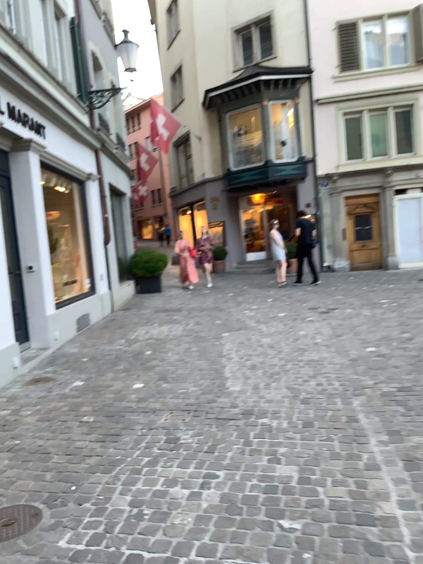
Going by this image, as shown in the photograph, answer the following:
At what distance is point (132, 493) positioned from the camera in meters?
2.50

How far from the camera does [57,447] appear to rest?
312 centimetres

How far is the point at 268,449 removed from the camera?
9.50 feet

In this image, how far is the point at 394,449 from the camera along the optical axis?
2.82 metres

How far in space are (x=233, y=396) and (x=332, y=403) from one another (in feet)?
2.59

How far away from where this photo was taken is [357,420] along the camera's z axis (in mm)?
3244

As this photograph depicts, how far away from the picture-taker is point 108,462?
9.37 ft

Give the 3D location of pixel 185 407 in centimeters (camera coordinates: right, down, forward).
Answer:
(-20, 103, 368)

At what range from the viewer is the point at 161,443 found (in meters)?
3.08

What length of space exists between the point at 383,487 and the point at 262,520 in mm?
686

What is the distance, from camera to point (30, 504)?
247 centimetres

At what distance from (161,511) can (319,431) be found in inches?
48.9

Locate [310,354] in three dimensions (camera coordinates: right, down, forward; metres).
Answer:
(1.05, 0.82, 4.94)

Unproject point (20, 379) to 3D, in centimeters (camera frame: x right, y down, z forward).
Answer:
(-191, 103, 474)

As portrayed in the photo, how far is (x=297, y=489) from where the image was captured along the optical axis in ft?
8.01
